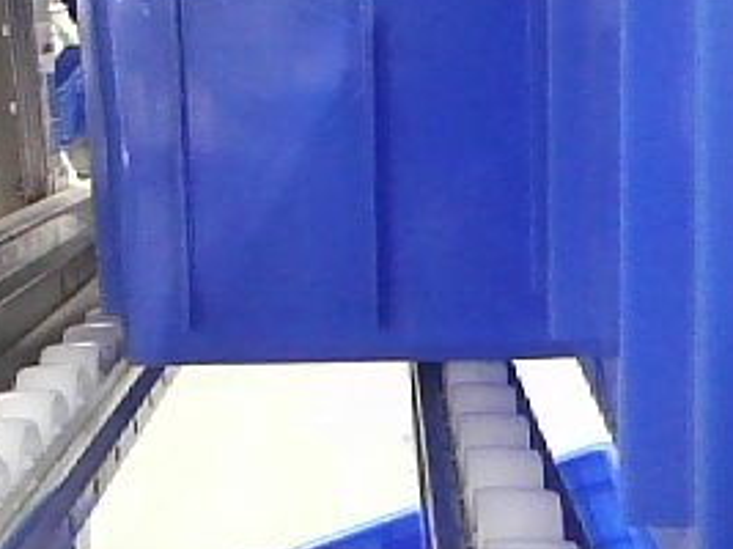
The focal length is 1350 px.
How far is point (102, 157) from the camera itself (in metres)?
0.52

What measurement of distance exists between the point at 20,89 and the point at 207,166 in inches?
16.85

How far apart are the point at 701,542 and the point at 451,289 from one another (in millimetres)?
328

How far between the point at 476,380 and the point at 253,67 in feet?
0.53

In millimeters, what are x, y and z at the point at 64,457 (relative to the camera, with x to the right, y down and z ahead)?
(-105, 64, 478)

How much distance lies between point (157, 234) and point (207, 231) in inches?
0.73

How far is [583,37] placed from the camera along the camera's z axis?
34.6 cm

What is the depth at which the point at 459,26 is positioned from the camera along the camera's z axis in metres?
0.50

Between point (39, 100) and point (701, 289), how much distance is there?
0.78 meters

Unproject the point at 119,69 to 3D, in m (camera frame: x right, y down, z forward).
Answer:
(-0.091, -0.075, 0.501)

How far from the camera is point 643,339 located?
0.810 feet

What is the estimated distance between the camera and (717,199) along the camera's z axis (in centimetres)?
19.0

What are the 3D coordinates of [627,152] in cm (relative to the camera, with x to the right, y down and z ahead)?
(4.8, -2.2, 24.9)

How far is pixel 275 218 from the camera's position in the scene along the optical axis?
51.7 cm

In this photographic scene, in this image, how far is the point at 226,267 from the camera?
0.52 metres

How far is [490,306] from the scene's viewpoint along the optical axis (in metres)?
0.52

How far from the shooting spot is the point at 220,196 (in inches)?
20.28

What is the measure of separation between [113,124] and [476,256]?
14.5 centimetres
